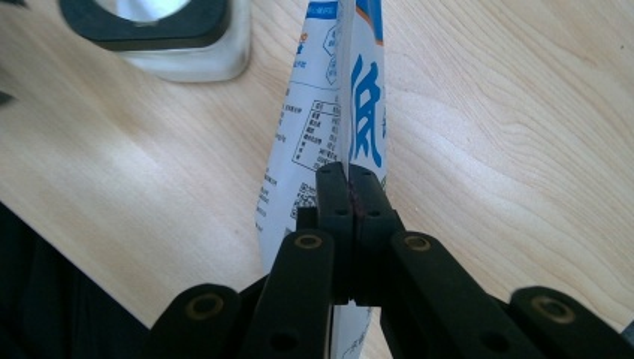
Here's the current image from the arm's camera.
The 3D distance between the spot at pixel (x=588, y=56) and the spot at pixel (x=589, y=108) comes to 1.5 inches.
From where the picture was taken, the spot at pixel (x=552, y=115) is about 9.4 inches away.
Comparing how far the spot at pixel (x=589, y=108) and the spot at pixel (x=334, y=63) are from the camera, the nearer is the spot at pixel (x=334, y=63).
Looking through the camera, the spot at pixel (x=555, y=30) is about 9.2 inches away.
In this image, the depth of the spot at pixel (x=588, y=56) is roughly 9.3 inches.
